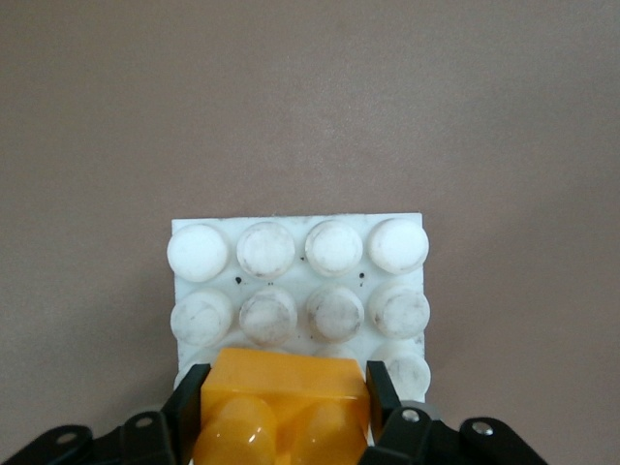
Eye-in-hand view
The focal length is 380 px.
- How far is the yellow block at pixel (280, 384) located from the spot at pixel (447, 113)? Reply in plain English.
- The distance separating the yellow block at pixel (280, 384) and the spot at pixel (447, 113) is roughly 0.159 m.
- How far does the camera sit from the yellow block at pixel (280, 384)? Reply in plain English.
- The camera is separated from the yellow block at pixel (280, 384) by 0.139 m.
- How far into the scene is the spot at pixel (65, 102), counting from the camera? Reply in plain English.
- In camera coordinates, the spot at pixel (65, 102) has a depth of 0.187 m.
